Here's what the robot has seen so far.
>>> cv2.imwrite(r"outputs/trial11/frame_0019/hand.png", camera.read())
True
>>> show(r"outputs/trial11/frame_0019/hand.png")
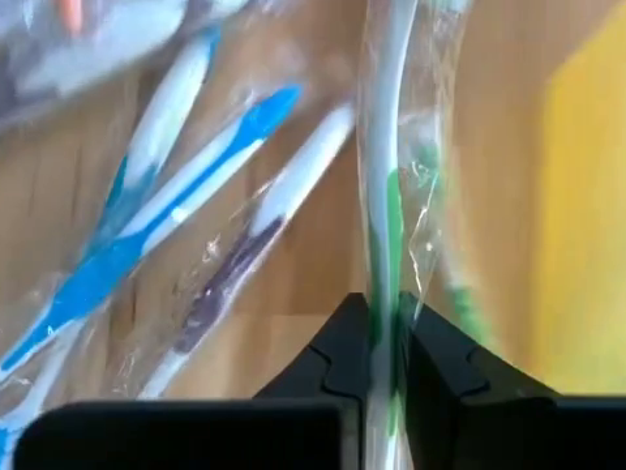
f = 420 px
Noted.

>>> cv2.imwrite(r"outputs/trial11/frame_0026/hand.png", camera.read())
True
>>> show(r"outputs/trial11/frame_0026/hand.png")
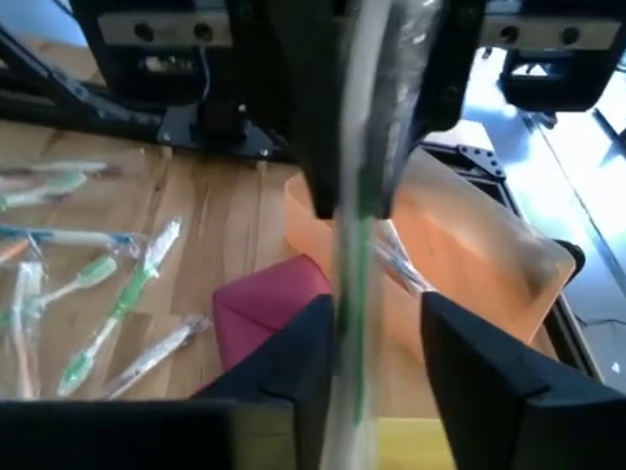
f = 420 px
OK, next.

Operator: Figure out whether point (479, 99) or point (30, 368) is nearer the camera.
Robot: point (30, 368)
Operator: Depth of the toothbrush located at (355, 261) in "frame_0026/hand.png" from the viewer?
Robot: 9.5 cm
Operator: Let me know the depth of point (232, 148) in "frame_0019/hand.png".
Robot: 15.8 cm
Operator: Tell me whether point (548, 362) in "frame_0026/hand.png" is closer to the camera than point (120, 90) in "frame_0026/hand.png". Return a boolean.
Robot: true
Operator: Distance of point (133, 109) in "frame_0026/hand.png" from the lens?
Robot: 49.7 cm
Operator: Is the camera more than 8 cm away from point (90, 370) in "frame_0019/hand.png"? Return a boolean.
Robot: true
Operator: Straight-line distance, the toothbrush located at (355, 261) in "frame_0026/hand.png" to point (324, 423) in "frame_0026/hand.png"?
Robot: 3.6 cm
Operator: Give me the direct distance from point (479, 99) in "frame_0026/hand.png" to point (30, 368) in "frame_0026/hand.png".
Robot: 299.8 cm
